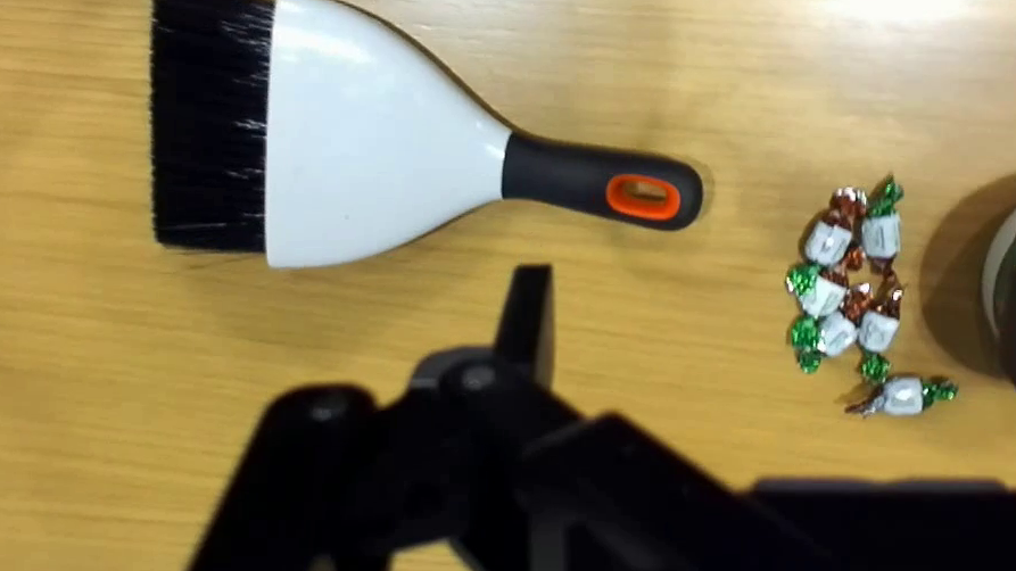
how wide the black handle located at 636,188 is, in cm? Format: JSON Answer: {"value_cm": 3.3}
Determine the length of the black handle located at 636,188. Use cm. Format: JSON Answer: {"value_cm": 10.0}
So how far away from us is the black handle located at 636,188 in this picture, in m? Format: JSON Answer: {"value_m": 0.420}
